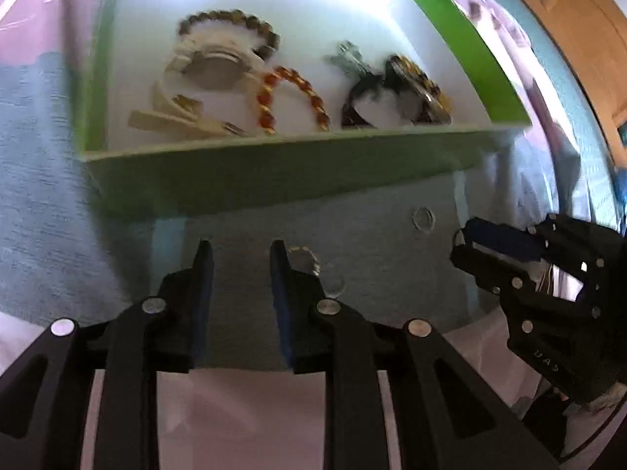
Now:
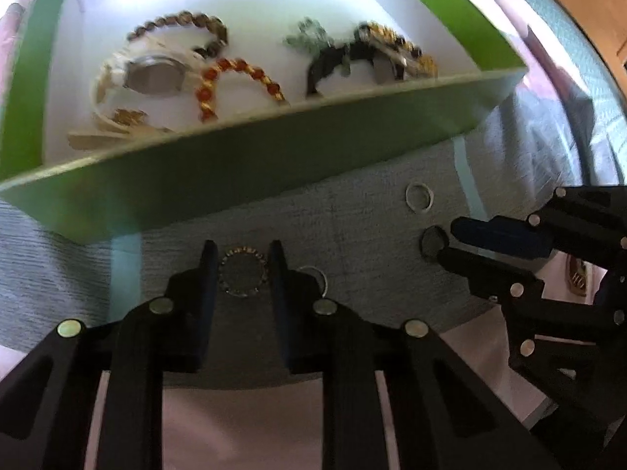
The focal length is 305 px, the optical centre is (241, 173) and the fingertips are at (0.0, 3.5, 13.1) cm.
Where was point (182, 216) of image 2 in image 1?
[228, 207]
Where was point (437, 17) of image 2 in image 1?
[457, 59]
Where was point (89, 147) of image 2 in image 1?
[149, 127]
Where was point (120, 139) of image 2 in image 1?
[185, 126]
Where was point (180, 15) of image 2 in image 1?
[232, 12]
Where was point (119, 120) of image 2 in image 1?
[181, 105]
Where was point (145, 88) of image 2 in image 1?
[201, 77]
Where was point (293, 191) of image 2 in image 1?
[323, 199]
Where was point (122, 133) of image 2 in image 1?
[188, 120]
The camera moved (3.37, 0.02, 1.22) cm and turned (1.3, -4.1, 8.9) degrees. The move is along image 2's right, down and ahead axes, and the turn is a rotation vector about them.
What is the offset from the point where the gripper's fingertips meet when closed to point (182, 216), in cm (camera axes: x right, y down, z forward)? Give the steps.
Same point in image 1: (228, 207)
Lens distortion: small
With the camera's turn undone = (228, 207) rotated by (-1.3, 4.1, -8.9) degrees = (256, 214)
Parallax in x = 256 - 182 = 74 px
Pixels from centre = 256 - 241 = 15 px
Depth = (focal length × move right - pixels from centre × move ahead) / parallax = (305 × 3.37 - 15 × 1.22) / 74 = (1027.85 - 18.3) / 74 = 1009.55 / 74 = 13.6 cm
Right of the camera = (x - centre x) × depth / focal length = (182 - 241) × 13.6 / 305 = -2.6 cm
Down from the camera = (y - centre y) × depth / focal length = (216 - 173) × 13.6 / 305 = 1.9 cm
From the fingertips = (right, down, depth) - fingertips = (-2.6, 1.9, 13.6) - (0.0, 3.5, 13.1) = (-2.6, -1.6, 0.5) cm
Between the fingers? maybe
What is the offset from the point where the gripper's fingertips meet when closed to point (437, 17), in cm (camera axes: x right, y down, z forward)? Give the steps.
Same point in image 1: (457, 59)
Lens distortion: too large to triangulate
Depth ≈ 17.6 cm
Right of the camera ≈ 15.2 cm
Down from the camera ≈ -12.1 cm
From the fingertips = (right, down, depth) - fingertips = (15.2, -12.1, 17.6) - (0.0, 3.5, 13.1) = (15.2, -15.6, 4.5) cm
Between the fingers? no
